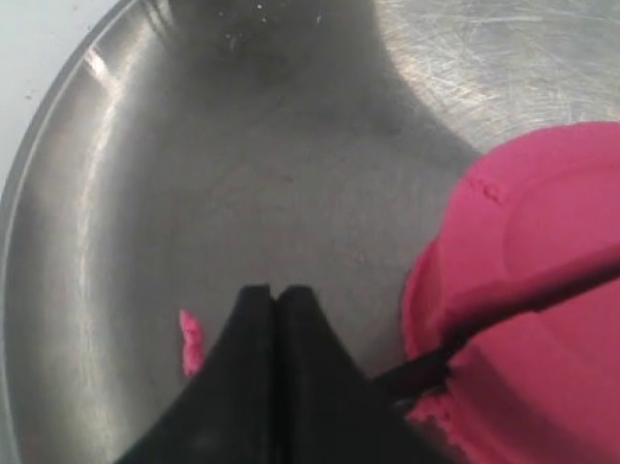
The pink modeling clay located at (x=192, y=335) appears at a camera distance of 15.0 centimeters.
